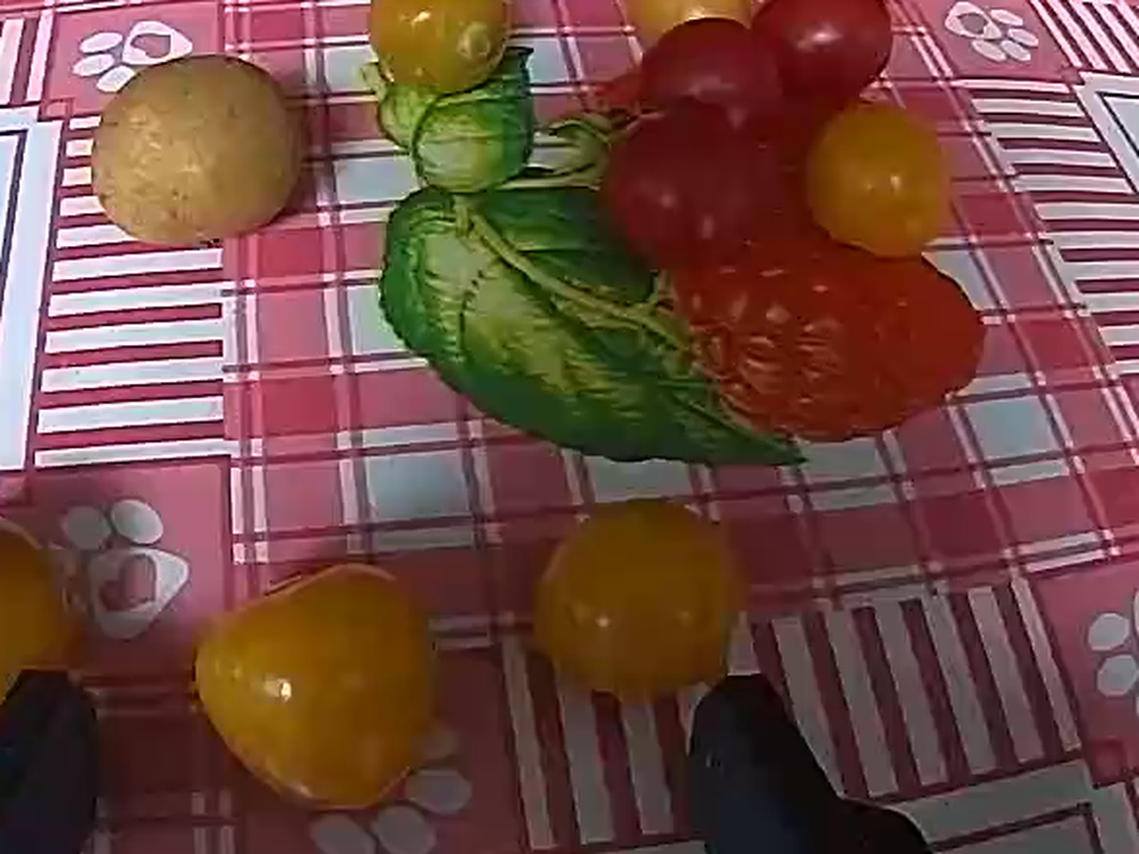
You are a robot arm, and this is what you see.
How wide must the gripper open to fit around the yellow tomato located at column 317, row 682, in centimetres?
2.2

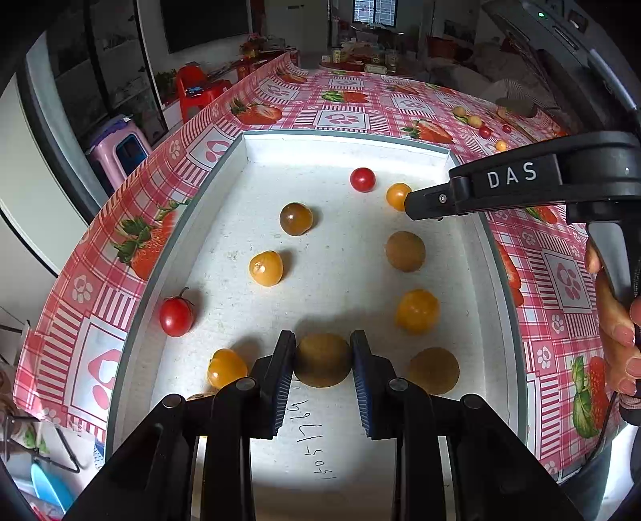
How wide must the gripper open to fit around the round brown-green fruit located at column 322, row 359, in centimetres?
2.4

